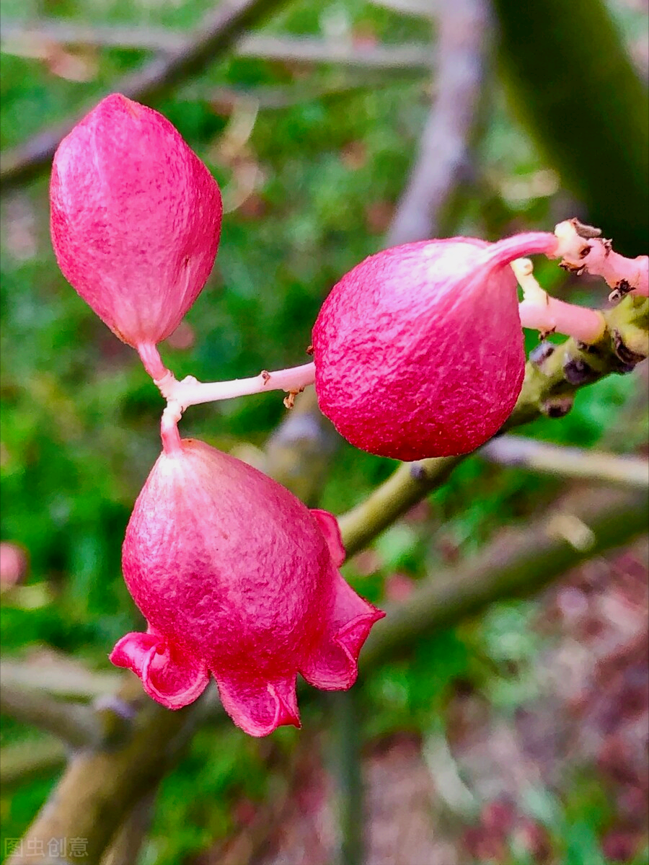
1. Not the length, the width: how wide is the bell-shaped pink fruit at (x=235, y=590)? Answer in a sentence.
The true width of the bell-shaped pink fruit at (x=235, y=590) is 0.021 metres.
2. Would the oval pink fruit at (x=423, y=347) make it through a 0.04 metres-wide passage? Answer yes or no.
yes
